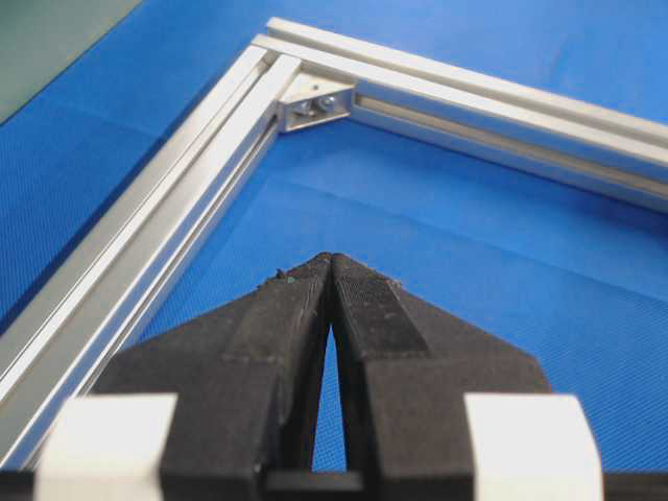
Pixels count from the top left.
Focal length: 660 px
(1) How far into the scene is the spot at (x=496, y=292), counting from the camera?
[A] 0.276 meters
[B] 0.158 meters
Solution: A
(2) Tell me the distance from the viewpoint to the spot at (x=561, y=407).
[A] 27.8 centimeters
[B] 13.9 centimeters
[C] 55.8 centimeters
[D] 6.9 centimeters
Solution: D
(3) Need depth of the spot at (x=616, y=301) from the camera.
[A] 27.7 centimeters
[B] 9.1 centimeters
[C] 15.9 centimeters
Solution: A
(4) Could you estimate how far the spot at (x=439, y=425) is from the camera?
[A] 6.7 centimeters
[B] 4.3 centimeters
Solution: A
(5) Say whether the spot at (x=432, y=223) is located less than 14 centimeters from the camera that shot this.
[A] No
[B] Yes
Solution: A
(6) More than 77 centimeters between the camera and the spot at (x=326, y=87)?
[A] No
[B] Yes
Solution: A
